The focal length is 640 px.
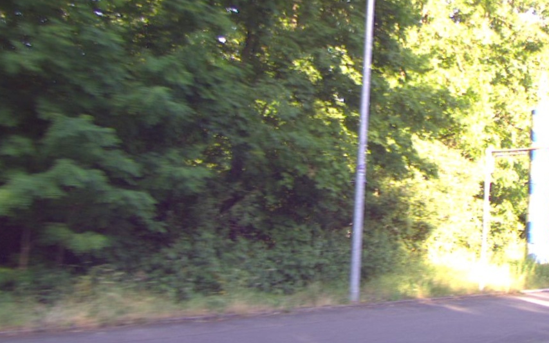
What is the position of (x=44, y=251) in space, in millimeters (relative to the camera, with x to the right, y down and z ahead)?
(-3717, 1245, 10297)

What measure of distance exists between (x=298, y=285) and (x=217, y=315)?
3787 mm

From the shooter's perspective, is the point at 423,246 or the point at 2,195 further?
the point at 423,246

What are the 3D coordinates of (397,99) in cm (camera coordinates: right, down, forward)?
(287, -160, 1507)

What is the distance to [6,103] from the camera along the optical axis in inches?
344

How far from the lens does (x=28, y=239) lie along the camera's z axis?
945 centimetres

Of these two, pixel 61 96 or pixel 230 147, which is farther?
pixel 230 147

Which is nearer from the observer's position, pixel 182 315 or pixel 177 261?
pixel 182 315

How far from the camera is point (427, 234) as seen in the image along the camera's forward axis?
52.4 ft

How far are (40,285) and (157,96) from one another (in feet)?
10.5

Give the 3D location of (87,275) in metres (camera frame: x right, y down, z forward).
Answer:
(-2.85, 1.52, 9.69)

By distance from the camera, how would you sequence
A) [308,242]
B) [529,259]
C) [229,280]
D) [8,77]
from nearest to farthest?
[8,77], [229,280], [308,242], [529,259]

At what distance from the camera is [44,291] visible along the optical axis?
910cm

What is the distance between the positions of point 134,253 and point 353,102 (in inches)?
213

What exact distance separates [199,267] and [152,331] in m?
3.51

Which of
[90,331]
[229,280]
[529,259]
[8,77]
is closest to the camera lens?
[90,331]

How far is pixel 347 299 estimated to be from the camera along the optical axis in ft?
36.1

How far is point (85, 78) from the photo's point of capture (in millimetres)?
8212

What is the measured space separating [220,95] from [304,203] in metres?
4.76

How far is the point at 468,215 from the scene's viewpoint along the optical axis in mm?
17903

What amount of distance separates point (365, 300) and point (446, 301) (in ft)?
5.20

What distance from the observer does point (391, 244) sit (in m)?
15.1

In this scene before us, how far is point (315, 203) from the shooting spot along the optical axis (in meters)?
14.1
